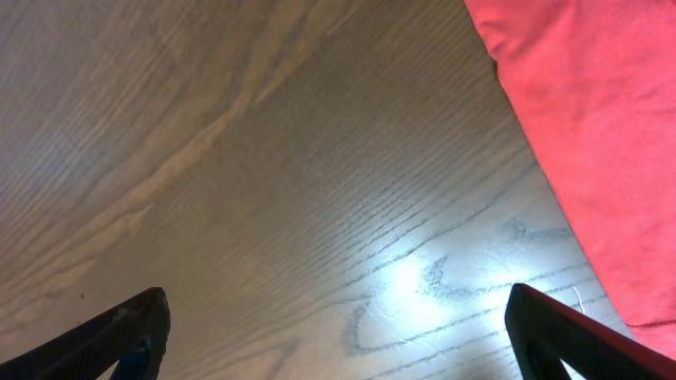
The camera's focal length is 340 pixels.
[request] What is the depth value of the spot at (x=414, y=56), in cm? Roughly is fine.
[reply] 23 cm
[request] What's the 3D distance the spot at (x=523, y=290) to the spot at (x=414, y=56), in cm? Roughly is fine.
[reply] 18 cm
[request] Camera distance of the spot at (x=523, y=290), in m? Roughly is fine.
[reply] 0.09 m
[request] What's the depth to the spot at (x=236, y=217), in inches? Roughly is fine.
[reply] 12 in
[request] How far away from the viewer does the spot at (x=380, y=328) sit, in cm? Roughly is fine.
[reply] 29 cm
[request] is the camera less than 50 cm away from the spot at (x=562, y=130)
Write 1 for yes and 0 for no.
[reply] 1
